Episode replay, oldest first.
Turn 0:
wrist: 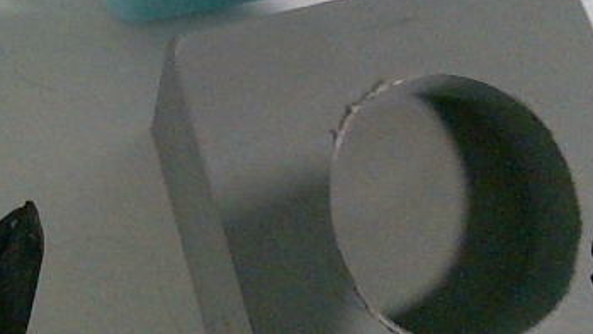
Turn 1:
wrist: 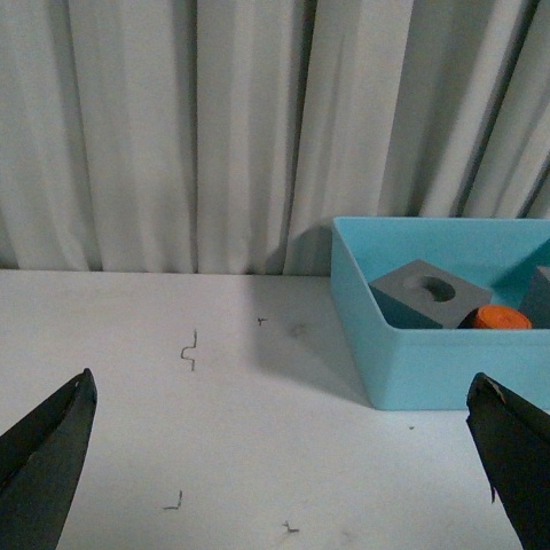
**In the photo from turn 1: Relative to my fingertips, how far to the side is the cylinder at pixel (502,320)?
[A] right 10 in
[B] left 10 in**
[A]

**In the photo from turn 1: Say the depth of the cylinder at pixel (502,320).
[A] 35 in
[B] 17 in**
[B]

